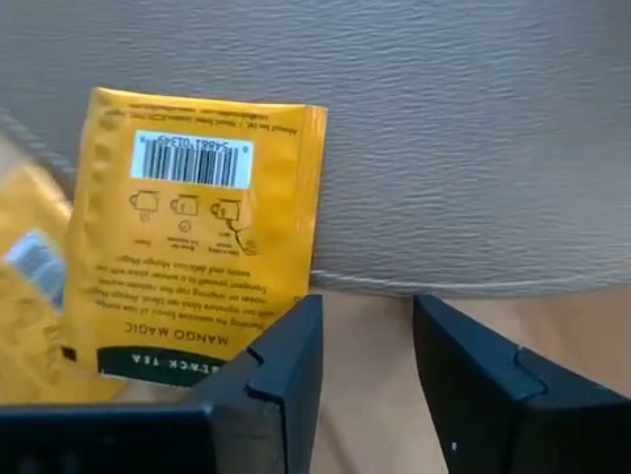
- tool-frame planar fingertip move to the yellow sachet located at (196,237): 4.4 centimetres to the left, then 1.9 centimetres up.
- distance camera to the yellow sachet located at (196,237): 10.4 centimetres.
